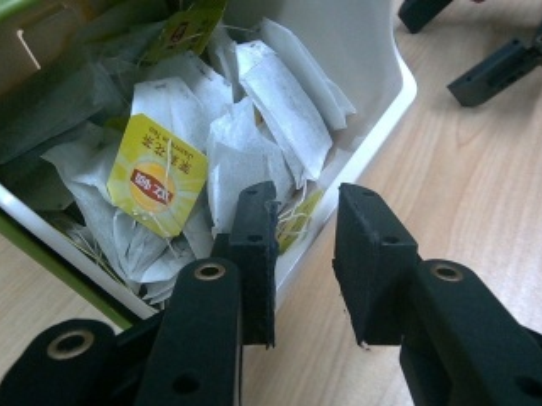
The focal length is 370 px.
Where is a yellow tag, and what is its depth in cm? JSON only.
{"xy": [156, 181], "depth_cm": 11.2}
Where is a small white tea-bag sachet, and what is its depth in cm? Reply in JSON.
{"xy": [263, 80], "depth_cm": 13.9}
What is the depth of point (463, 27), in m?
0.270
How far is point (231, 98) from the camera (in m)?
0.144
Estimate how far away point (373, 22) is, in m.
0.141
